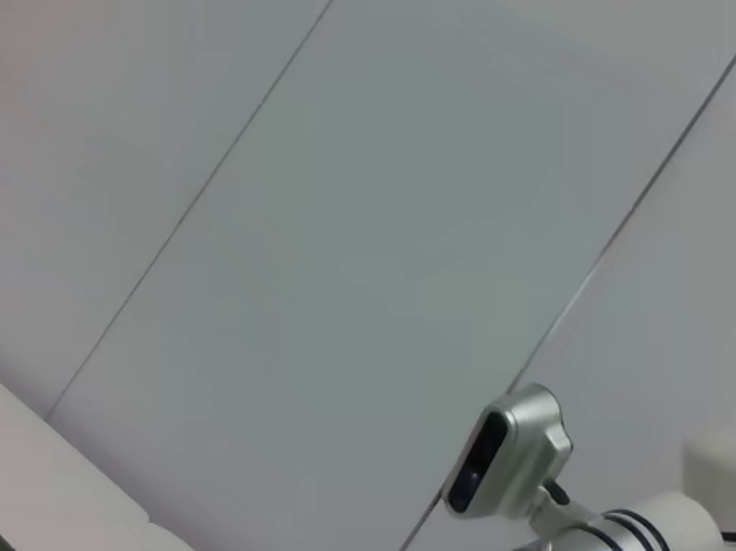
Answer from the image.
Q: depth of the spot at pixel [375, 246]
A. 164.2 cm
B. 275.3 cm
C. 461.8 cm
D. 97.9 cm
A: D
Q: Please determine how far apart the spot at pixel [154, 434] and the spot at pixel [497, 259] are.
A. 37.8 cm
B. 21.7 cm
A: A
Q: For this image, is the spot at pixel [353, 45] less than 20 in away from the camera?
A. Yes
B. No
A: B
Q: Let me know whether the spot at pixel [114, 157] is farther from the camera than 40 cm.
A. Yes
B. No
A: A
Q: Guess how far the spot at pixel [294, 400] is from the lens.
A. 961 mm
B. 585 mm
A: A
